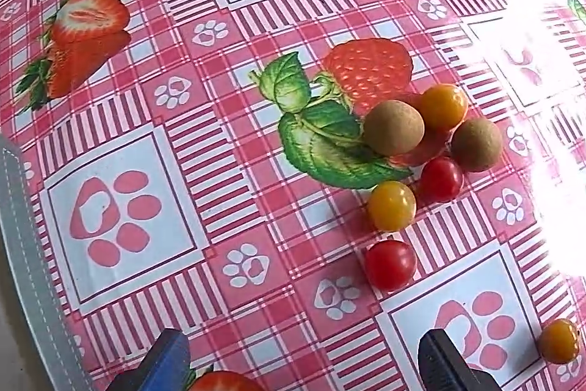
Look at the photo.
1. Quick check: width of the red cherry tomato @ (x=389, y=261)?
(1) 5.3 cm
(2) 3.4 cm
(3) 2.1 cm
3
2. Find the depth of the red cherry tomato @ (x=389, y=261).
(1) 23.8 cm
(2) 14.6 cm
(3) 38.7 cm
2
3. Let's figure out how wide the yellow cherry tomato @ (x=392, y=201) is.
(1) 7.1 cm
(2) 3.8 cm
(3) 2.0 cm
3
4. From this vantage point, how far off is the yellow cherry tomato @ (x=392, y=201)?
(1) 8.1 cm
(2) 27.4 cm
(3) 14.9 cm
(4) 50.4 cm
3
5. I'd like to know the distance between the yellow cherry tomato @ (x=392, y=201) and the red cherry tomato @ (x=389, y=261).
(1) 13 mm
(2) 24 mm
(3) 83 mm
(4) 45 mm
2
